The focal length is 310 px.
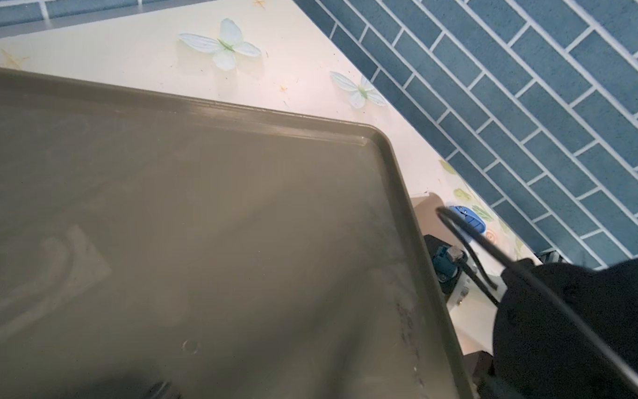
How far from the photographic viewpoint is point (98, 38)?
394mm

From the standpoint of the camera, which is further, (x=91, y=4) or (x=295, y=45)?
(x=295, y=45)

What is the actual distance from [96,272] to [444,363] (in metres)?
0.144

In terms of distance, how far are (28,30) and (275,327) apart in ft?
1.540

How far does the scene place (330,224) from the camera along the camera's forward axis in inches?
5.88

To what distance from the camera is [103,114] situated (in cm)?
13.2

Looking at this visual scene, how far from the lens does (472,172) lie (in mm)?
604

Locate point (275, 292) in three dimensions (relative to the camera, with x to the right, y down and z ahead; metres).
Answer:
(-0.017, 0.035, 0.125)

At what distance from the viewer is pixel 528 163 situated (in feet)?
1.753

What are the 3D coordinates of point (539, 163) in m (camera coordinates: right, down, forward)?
(0.374, -0.056, 0.524)

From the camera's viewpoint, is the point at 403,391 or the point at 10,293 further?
the point at 403,391

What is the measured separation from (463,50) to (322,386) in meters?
0.552

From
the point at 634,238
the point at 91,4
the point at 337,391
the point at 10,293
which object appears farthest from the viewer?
the point at 634,238

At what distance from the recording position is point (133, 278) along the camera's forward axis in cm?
10.9

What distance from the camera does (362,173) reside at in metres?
0.172

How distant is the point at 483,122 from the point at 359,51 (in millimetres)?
274

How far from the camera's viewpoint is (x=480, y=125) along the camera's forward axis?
0.556m

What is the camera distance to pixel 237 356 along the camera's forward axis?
0.110 m

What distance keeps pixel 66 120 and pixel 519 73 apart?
564 mm

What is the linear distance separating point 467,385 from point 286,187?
0.116m

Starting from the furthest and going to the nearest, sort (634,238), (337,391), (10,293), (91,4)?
(634,238), (91,4), (337,391), (10,293)

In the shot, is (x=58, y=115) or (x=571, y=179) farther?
(x=571, y=179)

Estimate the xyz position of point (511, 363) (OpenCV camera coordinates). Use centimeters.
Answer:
(7.7, 6.2, 12.2)
